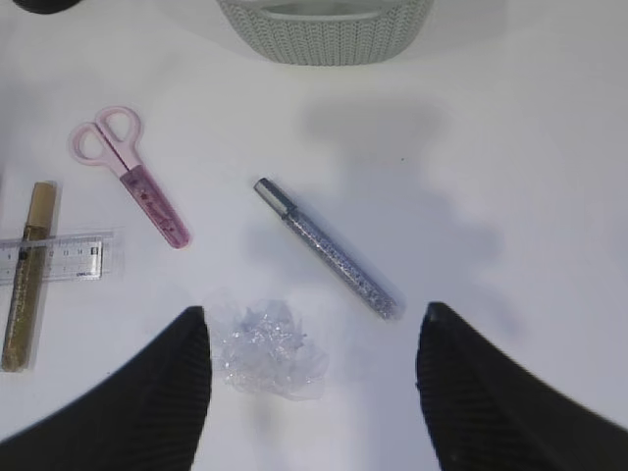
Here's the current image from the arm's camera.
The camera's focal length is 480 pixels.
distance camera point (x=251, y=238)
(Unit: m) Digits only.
0.339

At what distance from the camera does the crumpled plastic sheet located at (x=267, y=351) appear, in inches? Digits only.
12.6

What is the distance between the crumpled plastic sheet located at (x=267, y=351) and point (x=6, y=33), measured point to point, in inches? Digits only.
13.1

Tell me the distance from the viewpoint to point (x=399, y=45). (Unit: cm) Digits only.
33.5

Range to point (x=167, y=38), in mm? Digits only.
381

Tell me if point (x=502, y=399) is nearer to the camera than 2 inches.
No

